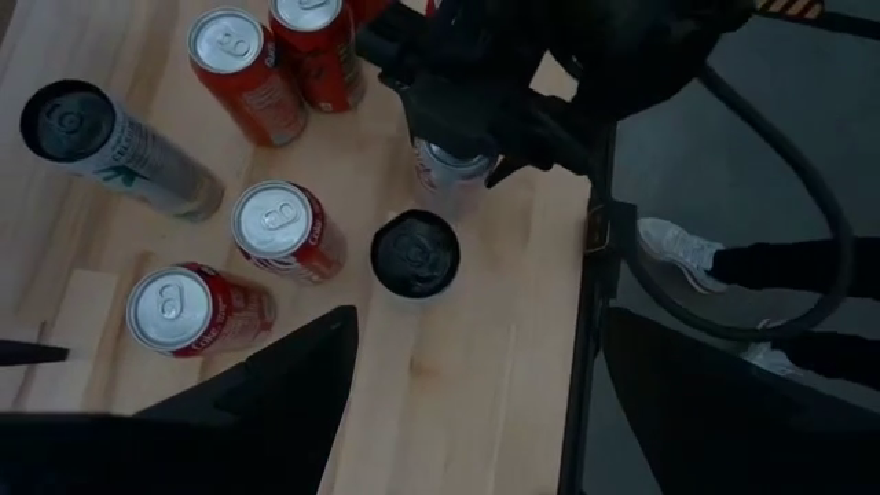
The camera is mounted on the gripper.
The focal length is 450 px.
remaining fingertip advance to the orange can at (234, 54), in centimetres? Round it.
Something like 25 centimetres.
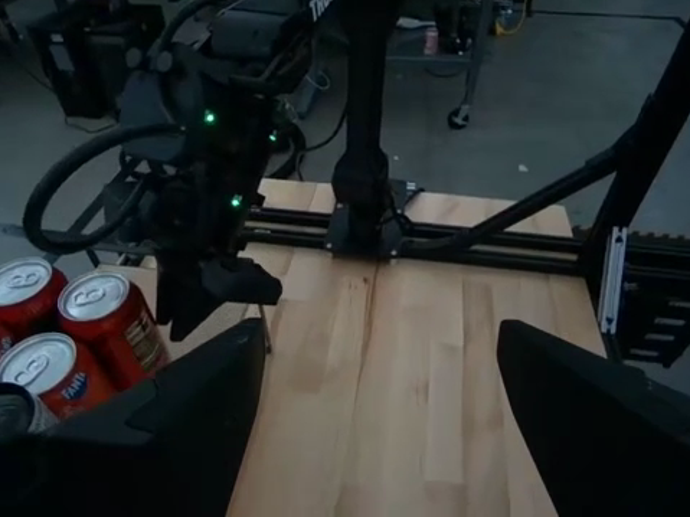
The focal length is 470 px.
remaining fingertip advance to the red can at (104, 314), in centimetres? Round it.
Something like 22 centimetres.
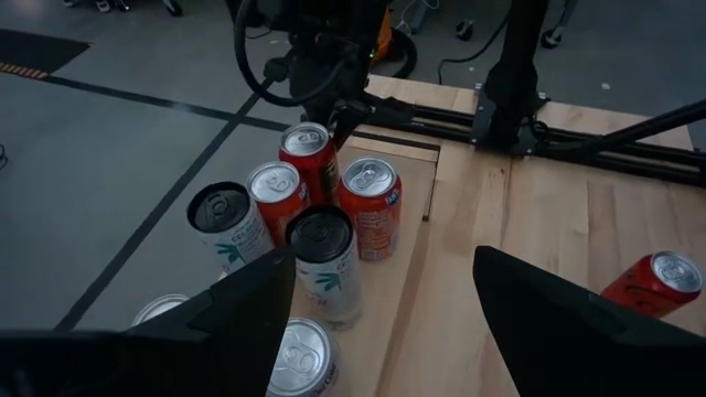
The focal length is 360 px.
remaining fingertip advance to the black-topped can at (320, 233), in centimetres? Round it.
Something like 16 centimetres.
